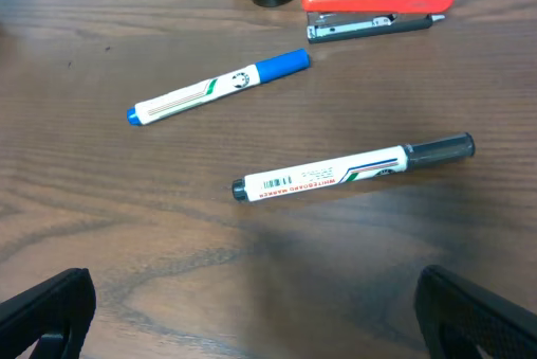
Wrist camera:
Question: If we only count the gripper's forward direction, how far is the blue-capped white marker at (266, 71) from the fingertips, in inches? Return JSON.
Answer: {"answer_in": 7.2}

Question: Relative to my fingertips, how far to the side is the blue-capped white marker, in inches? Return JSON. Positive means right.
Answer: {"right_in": 0.4}

